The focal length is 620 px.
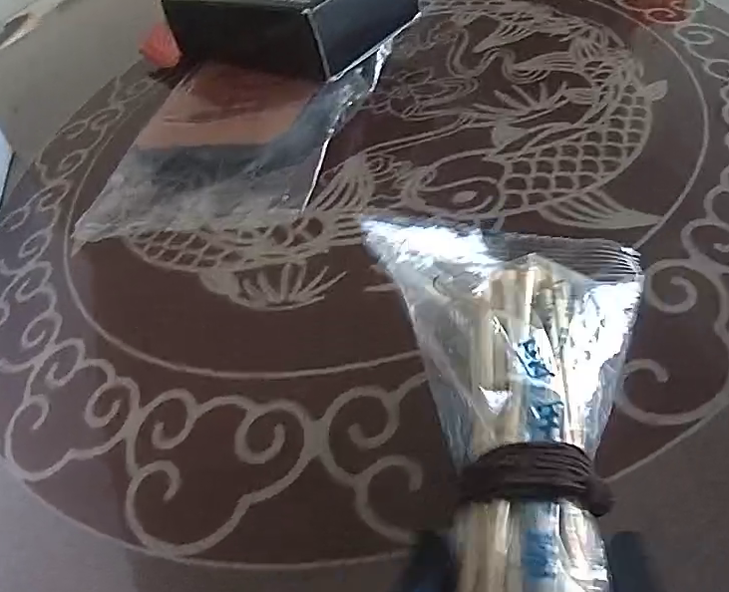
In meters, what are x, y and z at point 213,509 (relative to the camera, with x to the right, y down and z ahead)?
(-0.038, 0.049, 0.140)

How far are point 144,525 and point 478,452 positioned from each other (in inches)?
3.54

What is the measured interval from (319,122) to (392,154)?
0.028 metres

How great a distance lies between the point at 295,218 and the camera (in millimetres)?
195

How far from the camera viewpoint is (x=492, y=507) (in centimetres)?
9.8

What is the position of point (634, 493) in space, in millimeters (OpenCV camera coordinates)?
(58, 43, 119)

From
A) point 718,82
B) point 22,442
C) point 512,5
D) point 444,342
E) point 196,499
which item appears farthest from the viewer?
point 512,5

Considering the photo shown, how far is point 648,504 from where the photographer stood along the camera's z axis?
117mm

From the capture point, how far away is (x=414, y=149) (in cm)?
20.5

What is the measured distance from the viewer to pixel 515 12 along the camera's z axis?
10.28 inches

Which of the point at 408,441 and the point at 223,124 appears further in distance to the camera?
the point at 223,124

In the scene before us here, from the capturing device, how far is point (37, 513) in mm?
152

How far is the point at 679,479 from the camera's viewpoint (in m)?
0.118

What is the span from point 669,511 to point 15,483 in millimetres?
180

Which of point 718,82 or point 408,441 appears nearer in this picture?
point 408,441

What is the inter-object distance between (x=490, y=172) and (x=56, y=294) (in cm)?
15.6

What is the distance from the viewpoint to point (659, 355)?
13.8 centimetres

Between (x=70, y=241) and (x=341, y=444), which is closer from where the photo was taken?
(x=341, y=444)

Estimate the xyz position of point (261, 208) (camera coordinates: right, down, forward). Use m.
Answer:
(-0.034, -0.029, 0.199)

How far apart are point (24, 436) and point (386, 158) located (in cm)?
14.7

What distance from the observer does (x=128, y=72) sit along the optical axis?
1.009 ft

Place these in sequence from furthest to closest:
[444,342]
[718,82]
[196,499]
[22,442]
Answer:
[718,82], [22,442], [196,499], [444,342]

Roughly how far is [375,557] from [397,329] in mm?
59
